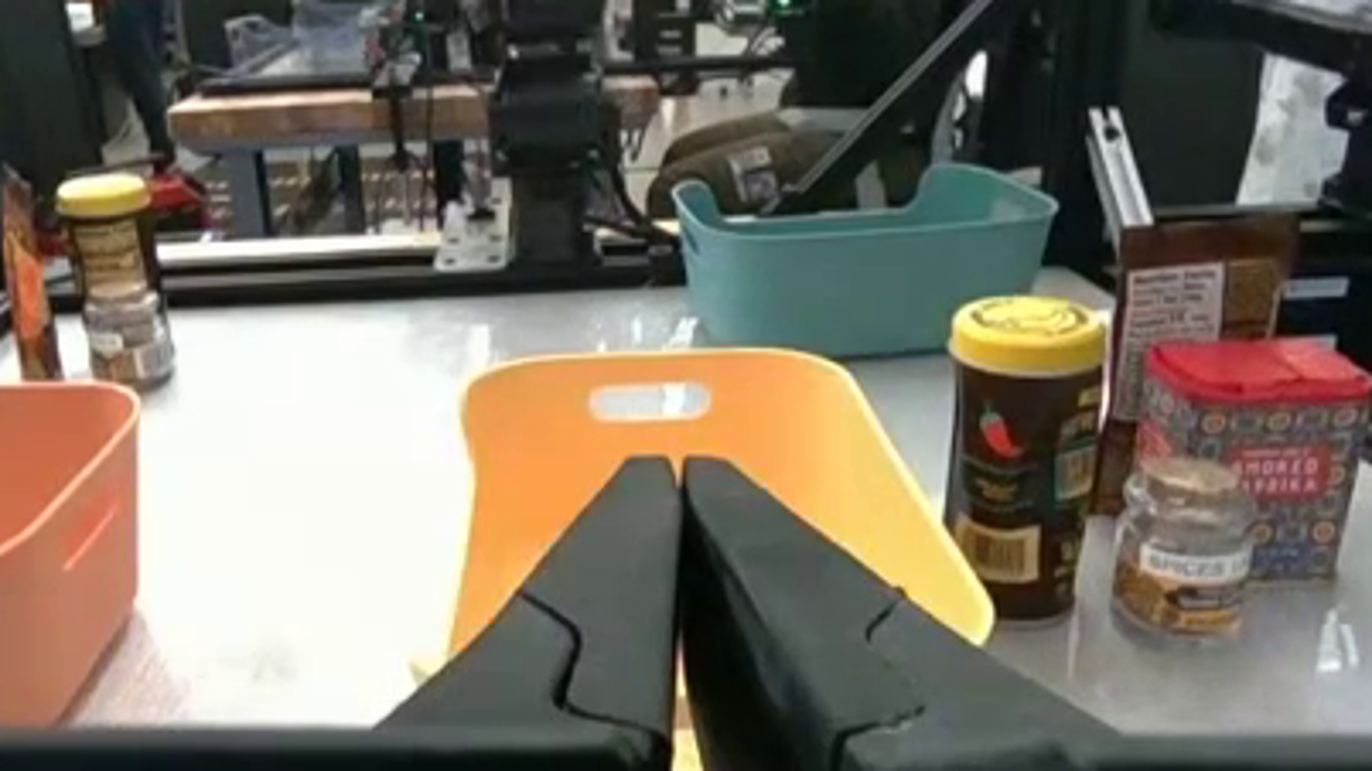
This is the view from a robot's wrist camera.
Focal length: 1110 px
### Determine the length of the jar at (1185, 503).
6 cm.

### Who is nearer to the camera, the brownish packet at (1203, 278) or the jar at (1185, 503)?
The jar.

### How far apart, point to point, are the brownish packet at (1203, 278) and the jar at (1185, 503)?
11 cm.

